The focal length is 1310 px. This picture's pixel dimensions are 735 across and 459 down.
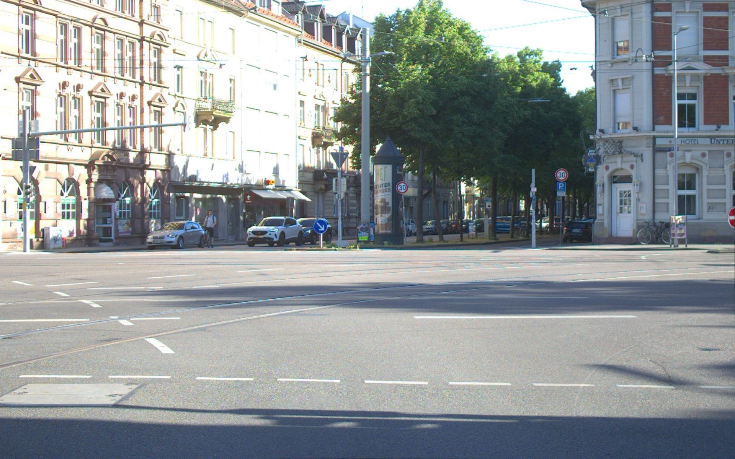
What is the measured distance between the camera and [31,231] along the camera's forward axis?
6102 centimetres

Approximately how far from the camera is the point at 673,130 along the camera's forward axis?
57344 mm

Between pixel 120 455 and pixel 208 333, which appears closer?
pixel 120 455

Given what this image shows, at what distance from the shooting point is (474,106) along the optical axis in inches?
2708

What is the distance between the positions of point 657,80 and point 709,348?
45.3 metres

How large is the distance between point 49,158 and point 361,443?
56486 millimetres

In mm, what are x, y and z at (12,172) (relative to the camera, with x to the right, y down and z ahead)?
(-15883, -2365, 59171)

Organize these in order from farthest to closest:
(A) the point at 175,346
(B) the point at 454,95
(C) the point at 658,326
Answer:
(B) the point at 454,95, (C) the point at 658,326, (A) the point at 175,346

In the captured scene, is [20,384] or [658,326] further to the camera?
[658,326]

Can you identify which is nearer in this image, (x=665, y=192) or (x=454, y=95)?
(x=665, y=192)

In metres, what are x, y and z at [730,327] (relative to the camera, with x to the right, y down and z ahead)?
(4.44, 1.24, 15.95)

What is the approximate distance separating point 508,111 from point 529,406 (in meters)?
60.8

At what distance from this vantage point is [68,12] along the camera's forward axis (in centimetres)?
6404

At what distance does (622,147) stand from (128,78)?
27.3 meters

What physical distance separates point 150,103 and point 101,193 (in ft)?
25.2

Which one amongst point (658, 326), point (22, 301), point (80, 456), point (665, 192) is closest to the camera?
point (80, 456)

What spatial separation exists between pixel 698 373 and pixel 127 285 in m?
14.0

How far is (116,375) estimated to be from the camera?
1106 cm

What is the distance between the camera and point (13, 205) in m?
59.2

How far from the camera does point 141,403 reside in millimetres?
9448

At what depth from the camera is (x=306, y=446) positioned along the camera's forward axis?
8.17 m

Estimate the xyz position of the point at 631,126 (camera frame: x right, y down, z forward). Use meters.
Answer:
(12.02, -4.44, 59.23)

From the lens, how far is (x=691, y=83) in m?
57.5
